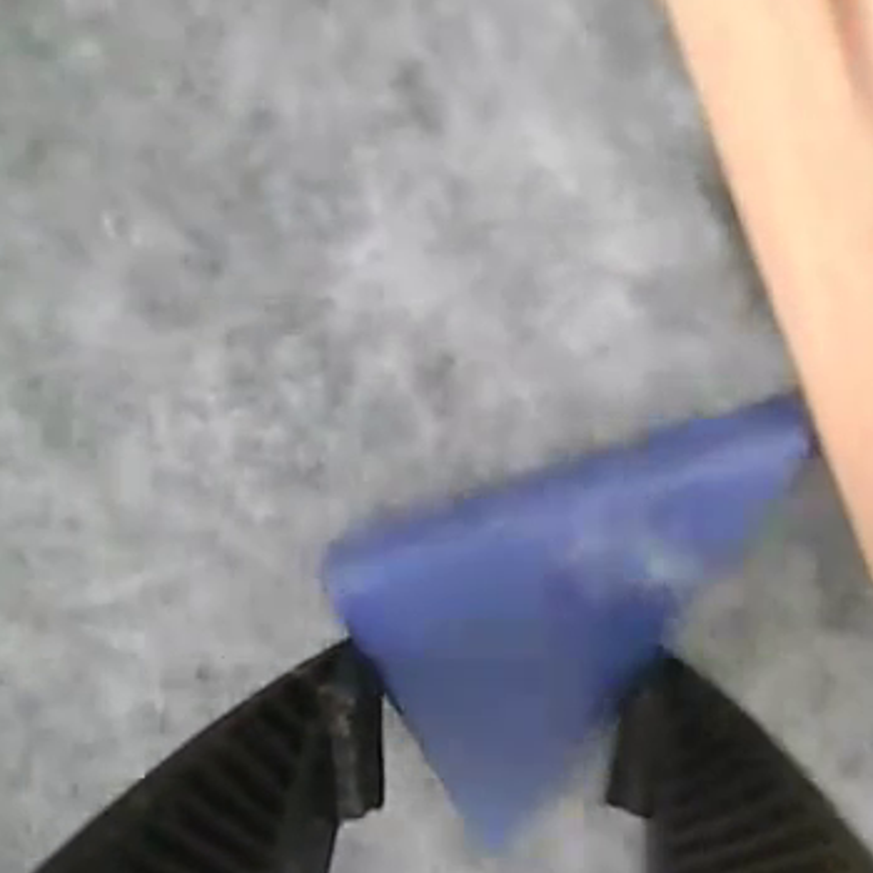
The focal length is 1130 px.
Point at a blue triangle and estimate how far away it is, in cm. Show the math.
Position in the image: (505, 609)
Edge pixels: (401, 705), (800, 463)
Apparent size = √((800 − 401)² + (705 − 463)²) = 467 px
Physical size ≈ 5.1 cm
Distance from the camera = focal length × physical size ÷ apparent size = 1130 × 5.1 ÷ 467 = 12.3 cm
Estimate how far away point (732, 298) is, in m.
0.100
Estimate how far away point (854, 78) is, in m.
0.089
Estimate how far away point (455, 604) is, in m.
0.118
